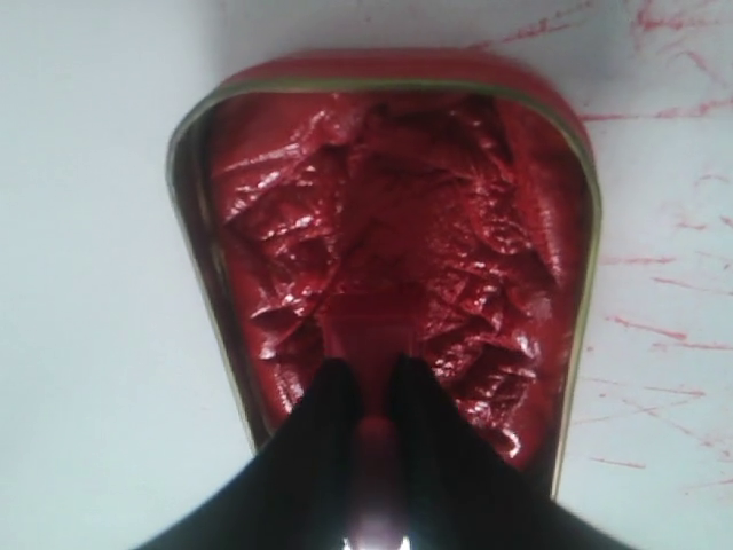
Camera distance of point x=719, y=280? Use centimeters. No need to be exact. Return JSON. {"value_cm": 13}
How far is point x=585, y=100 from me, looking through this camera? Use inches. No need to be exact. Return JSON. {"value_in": 4}
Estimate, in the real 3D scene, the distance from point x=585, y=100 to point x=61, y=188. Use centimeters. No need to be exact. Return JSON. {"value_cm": 14}
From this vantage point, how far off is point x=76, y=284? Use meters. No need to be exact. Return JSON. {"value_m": 0.18}
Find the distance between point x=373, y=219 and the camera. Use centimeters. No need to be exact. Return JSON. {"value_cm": 12}
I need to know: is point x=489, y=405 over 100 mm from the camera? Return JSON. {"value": true}
